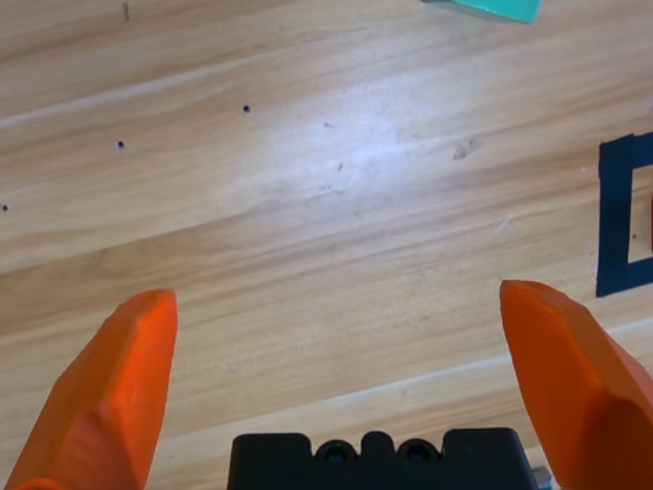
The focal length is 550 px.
Nearer to camera: the spot at (70,448), or the spot at (389,39)? Reply in plain English. Answer: The spot at (70,448), it seems.
Which of the spot at (298,212) and the spot at (457,6) is at the greater distance from the camera? Reply in plain English. Answer: The spot at (298,212), I'd say.
What is the depth value of the spot at (371,323)? A rough figure will do. Reply in plain English. Answer: The depth is 13 in.
